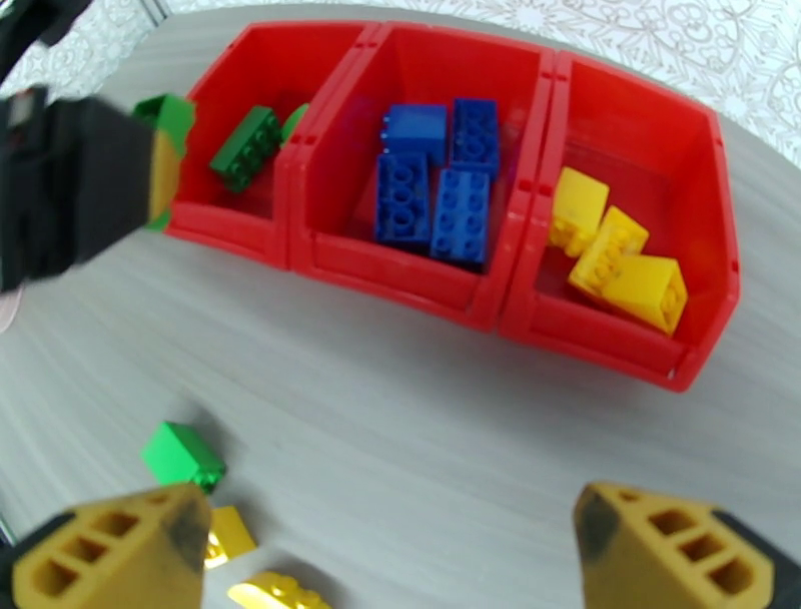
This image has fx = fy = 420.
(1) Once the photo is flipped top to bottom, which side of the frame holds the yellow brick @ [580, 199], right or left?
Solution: right
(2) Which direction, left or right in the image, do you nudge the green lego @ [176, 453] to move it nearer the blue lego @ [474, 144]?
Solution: right
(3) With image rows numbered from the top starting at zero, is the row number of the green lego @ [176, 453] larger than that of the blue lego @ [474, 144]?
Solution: yes
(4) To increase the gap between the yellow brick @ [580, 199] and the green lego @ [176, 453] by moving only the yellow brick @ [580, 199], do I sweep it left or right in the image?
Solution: right
